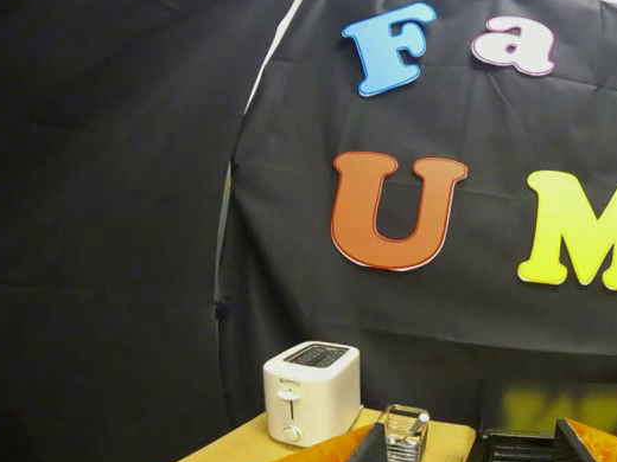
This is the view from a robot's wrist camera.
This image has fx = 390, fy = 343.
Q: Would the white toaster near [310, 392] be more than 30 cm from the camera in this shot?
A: yes
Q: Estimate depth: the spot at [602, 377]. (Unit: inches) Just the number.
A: 21.5
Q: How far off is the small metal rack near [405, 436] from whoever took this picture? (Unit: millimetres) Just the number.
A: 450
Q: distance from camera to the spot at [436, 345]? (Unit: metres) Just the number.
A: 0.724
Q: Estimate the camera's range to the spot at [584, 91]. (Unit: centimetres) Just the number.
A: 69.2
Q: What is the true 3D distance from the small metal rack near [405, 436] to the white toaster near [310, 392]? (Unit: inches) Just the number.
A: 6.0
